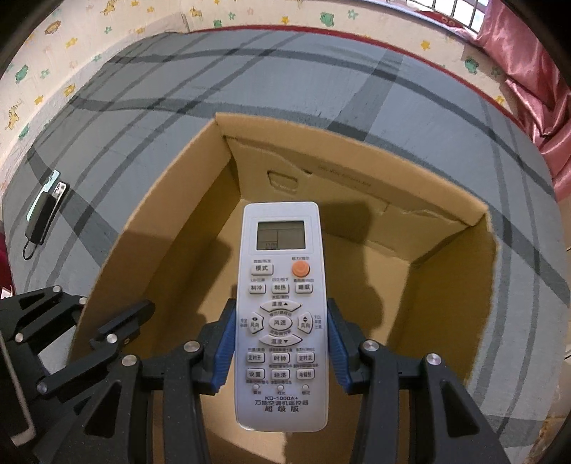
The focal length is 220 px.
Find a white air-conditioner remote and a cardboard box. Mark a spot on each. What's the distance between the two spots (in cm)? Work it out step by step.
White air-conditioner remote: at (282, 359), depth ≈ 9.7 cm
Cardboard box: at (409, 243), depth ≈ 17.7 cm
Gap in the image plane ≈ 13.0 cm
Depth gap = 17.7 - 9.7 = 8.0 cm
Straight-line distance = sqrt(gap in the image plane^2 + depth gap^2) = sqrt(13.0^2 + 8.0^2) = 15.3 cm
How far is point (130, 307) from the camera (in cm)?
12.7
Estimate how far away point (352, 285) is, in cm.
20.0
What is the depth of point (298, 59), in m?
0.387
